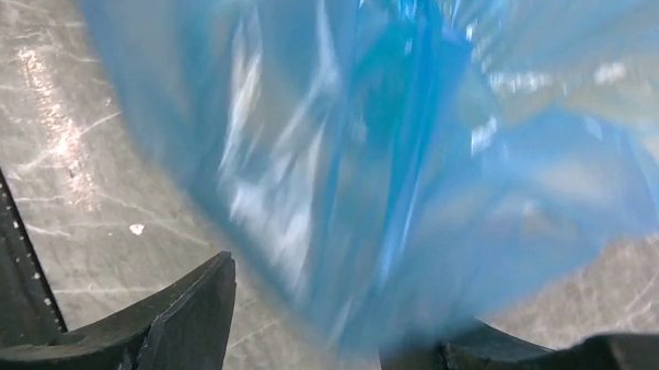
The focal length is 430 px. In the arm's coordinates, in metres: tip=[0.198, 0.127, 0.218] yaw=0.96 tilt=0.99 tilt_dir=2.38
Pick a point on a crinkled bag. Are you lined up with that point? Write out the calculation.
Crinkled bag: at (414, 131)
Spot straight below the gripper: (256, 258)
Offset right in the image ≈ 0.119 m
Offset up in the image ≈ 0.100 m
Image right, in the arm's axes = (cos(yaw), sin(yaw)) = (cos(0.96), sin(0.96)) = (0.574, 0.819)
Image up, in the arm's axes = (-sin(yaw), cos(yaw)) = (-0.819, 0.574)
Move = offset right * image right + offset up * image up = 0.119 * (0.574, 0.819) + 0.100 * (-0.819, 0.574) = (-0.014, 0.155) m
New position = tip + move = (0.198, 0.127) + (-0.014, 0.155) = (0.184, 0.282) m
Length of the move = sqrt((-0.014)^2 + 0.155^2) = 0.156 m
Lined up (within 0.02 m)? 0.156 >= 0.02, so no
